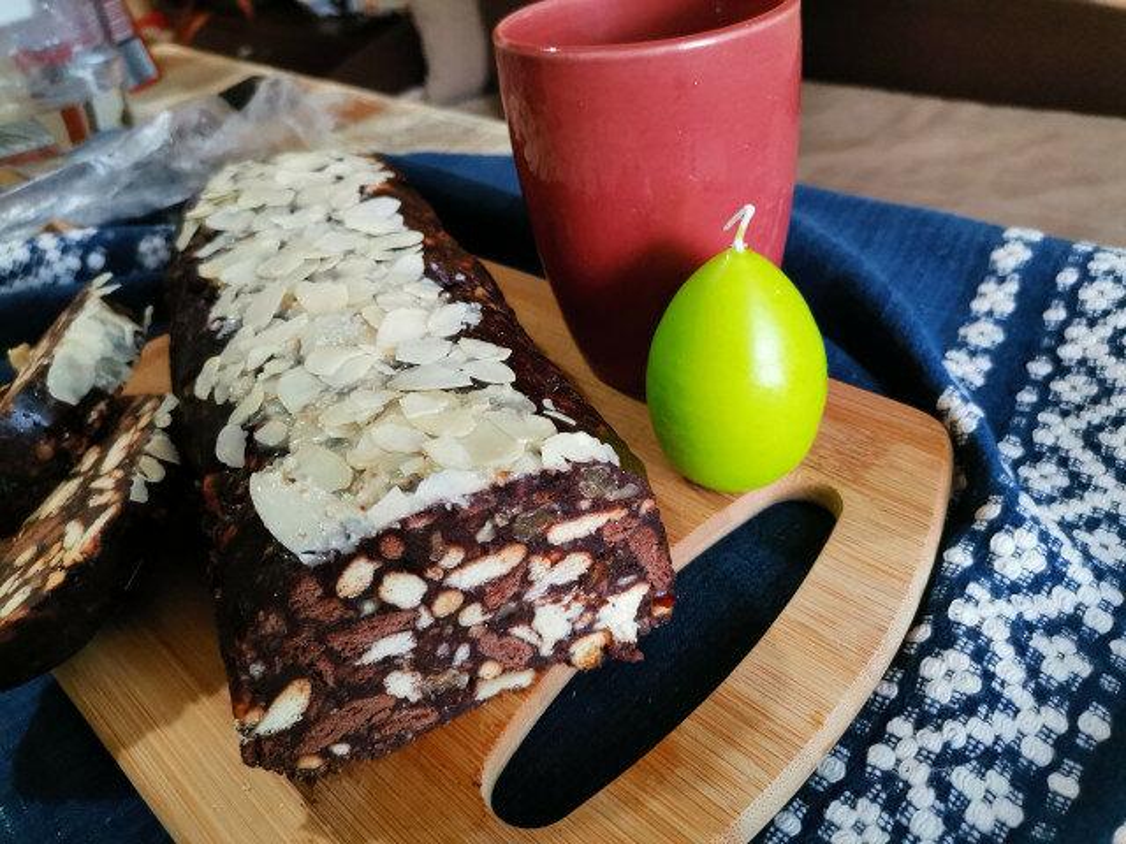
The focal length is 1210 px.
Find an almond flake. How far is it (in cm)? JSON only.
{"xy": [430, 378], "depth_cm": 28.0}
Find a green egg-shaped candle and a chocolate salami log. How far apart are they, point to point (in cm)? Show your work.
Green egg-shaped candle: at (738, 371), depth ≈ 28.9 cm
Chocolate salami log: at (386, 470), depth ≈ 25.9 cm
Difference across the image ≈ 8.2 cm
Depth difference = 28.9 − 25.9 = 3.0 cm
Distance = √(difference across the image² + depth difference²) = √(8.2² + 3.0²) = 8.7 cm
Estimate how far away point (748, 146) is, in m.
0.301
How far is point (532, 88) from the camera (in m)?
0.295
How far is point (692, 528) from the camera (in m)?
0.309
